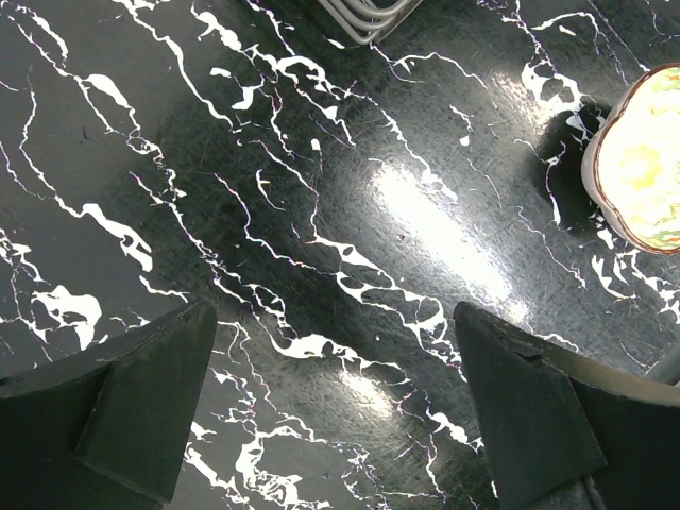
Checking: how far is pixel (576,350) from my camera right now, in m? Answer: 0.27 meters
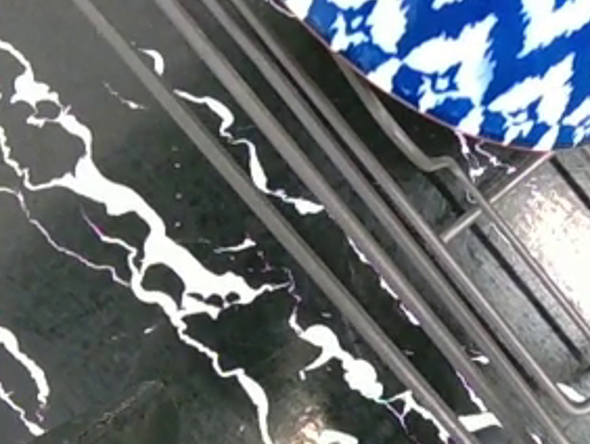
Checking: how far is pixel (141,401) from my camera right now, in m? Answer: 0.13 meters
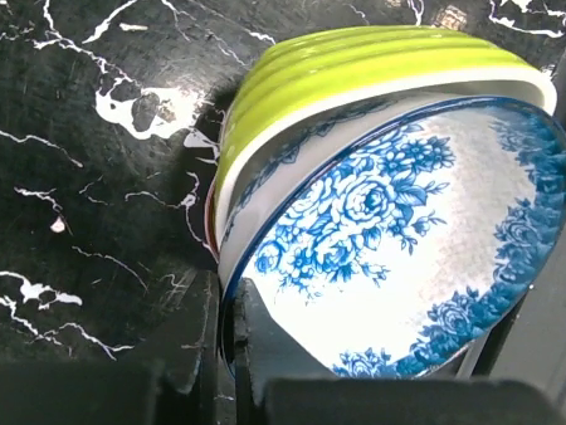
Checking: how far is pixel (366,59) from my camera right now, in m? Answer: 0.13 meters
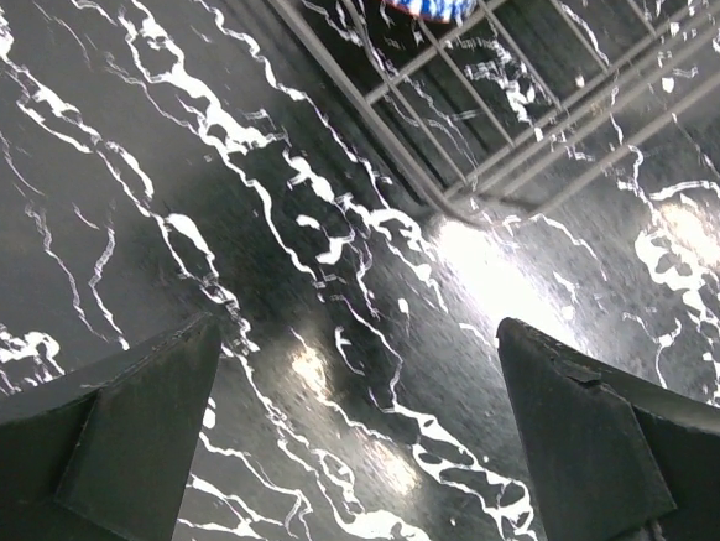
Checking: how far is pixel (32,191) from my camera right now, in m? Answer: 0.26 meters
